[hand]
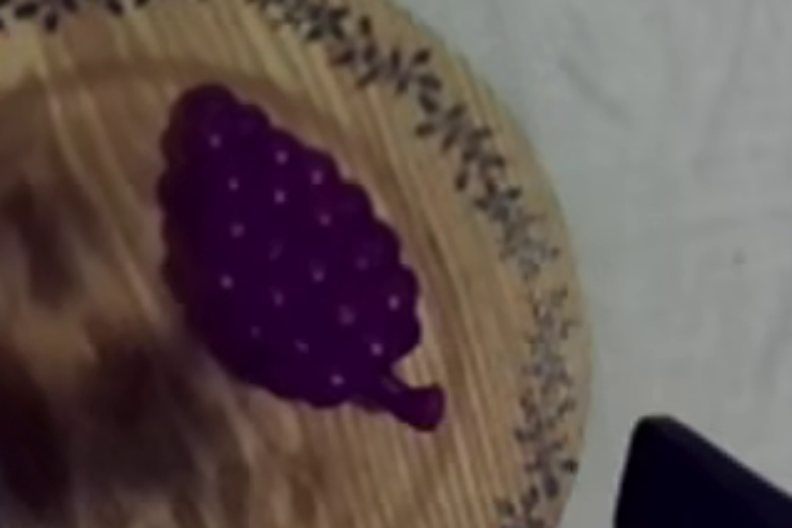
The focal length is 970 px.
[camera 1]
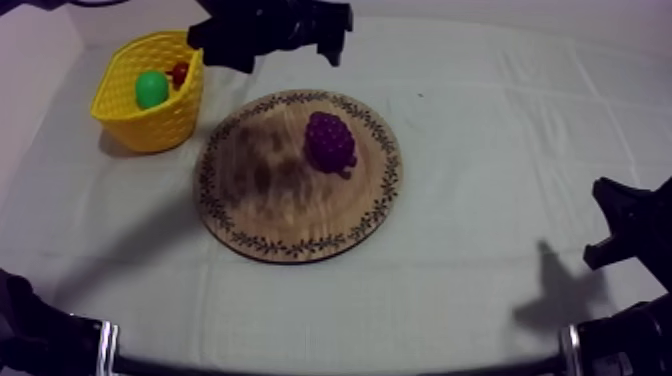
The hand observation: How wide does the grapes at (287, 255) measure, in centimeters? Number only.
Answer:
8.4
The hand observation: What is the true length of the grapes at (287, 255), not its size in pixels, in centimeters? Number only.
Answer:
14.8
